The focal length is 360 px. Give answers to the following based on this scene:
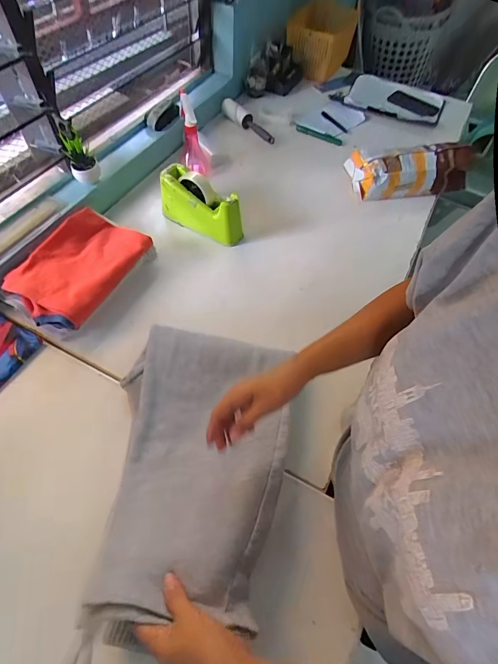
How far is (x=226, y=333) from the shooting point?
29.18 inches

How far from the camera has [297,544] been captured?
518 millimetres

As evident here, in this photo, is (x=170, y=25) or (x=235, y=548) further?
(x=170, y=25)

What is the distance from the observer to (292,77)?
1.167 metres

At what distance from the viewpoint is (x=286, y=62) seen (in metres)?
1.147

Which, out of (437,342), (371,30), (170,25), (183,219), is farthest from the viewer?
(371,30)

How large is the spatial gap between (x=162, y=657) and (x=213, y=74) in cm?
135.6

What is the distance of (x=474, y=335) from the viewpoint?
0.250m

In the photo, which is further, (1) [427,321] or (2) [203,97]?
(2) [203,97]

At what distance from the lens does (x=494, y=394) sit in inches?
9.31

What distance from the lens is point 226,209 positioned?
75.5 cm

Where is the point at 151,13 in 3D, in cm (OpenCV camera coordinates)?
(-25.0, -82.0, 92.9)

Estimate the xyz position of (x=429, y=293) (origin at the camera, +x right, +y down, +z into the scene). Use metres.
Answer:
(0.164, -0.035, 0.328)

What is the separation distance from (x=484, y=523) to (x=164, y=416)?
44.7cm

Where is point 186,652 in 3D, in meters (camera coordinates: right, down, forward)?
(-0.056, 0.287, 0.324)

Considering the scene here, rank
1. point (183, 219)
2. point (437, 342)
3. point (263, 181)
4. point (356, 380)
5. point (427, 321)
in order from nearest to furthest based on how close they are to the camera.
point (437, 342)
point (427, 321)
point (356, 380)
point (183, 219)
point (263, 181)

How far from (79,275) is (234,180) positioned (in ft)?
1.437

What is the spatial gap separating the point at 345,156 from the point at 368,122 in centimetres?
17.6

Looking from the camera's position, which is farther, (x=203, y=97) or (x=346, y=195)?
(x=203, y=97)

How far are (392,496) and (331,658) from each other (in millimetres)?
334

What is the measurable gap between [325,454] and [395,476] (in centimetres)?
30.5

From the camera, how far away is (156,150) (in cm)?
93.0

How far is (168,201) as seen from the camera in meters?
0.811
